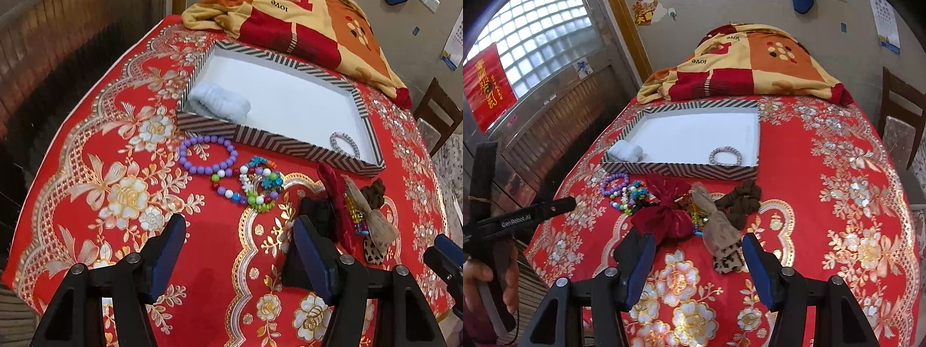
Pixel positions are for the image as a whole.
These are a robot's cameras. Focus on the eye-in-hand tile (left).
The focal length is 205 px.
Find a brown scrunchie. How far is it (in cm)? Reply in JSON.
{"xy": [373, 190], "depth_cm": 26.1}
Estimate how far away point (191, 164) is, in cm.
23.6
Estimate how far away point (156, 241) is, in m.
0.088
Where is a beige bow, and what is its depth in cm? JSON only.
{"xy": [371, 215], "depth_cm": 22.7}
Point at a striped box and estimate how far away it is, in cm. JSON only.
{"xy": [268, 144], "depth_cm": 26.5}
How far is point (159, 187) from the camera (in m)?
0.221
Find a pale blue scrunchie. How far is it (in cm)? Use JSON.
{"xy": [220, 102], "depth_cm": 25.6}
